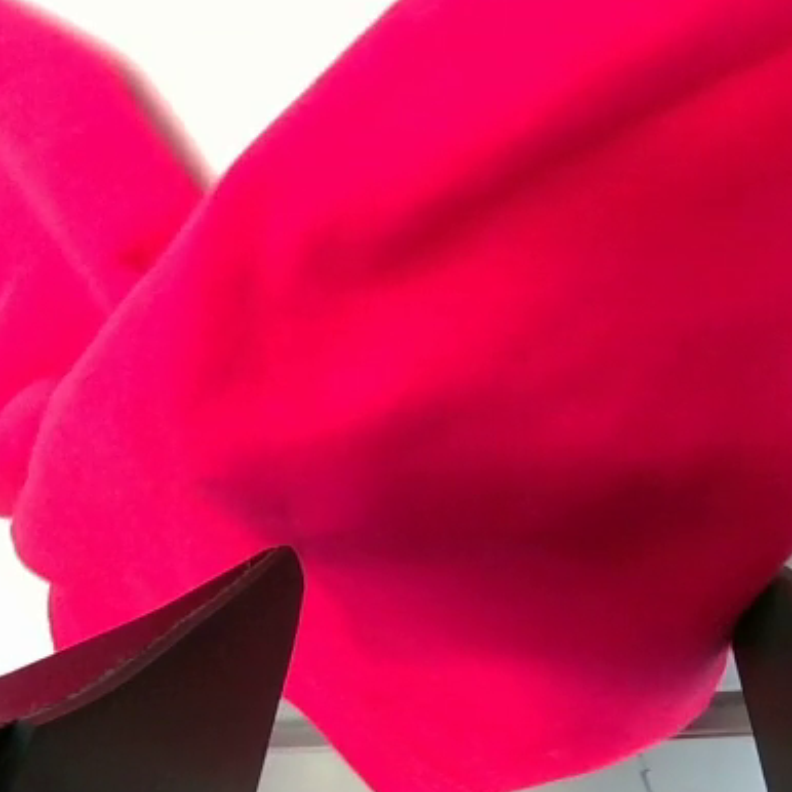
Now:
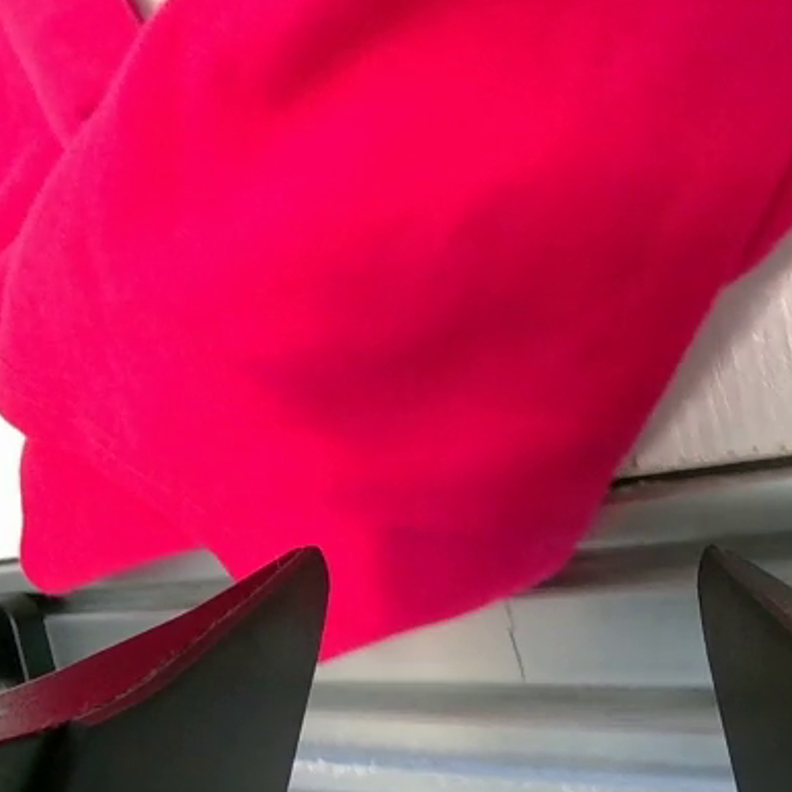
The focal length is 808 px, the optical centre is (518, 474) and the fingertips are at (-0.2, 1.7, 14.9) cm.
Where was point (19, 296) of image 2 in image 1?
[57, 457]
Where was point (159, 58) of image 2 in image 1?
[236, 213]
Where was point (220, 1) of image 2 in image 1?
[316, 160]
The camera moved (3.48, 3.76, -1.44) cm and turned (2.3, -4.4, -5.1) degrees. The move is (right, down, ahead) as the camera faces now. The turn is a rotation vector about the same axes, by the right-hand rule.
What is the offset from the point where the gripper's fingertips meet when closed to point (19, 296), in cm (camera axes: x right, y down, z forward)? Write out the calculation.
Match in image 1: (57, 457)
Lens distortion: small
Without the rotation = (57, 457) rotated by (-2.3, 4.4, 5.1) degrees = (138, 453)
Disparity in y = 453 - 296 = 157 px
Pixels from centre = 453 - 474 = -21 px
Depth = (focal length * move down - pixels from centre * move ahead) / disparity = (808 * 3.76 - (-21) * (-1.44)) / 157 = (3038.08 - 30.24) / 157 = 3007.84 / 157 = 19.2 cm
Right of the camera ≈ -12.0 cm
Down from the camera ≈ -4.3 cm
From the fingertips = (right, down, depth) - fingertips = (-12.0, -4.3, 19.2) - (-0.2, 1.7, 14.9) = (-11.8, -6.0, 4.3) cm
Would the fingertips close on that exact spot? no
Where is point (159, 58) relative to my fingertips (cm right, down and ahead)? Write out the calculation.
Match in image 1: (236, 213)
Lens distortion: small
Without the rotation = (236, 213) rotated by (-2.3, 4.4, 5.1) degrees = (329, 233)
Disparity in y = 233 - 58 = 175 px
Pixels from centre = 233 - 474 = -241 px
Depth = (focal length * move down - pixels from centre * move ahead) / disparity = (808 * 3.76 - (-241) * (-1.44)) / 175 = (3038.08 - 347.04) / 175 = 2691.04 / 175 = 15.4 cm
Right of the camera ≈ -7.0 cm
Down from the camera ≈ -8.0 cm
From the fingertips = (right, down, depth) - fingertips = (-7.0, -8.0, 15.4) - (-0.2, 1.7, 14.9) = (-6.8, -9.7, 0.5) cm
Would the fingertips close on that exact spot? no
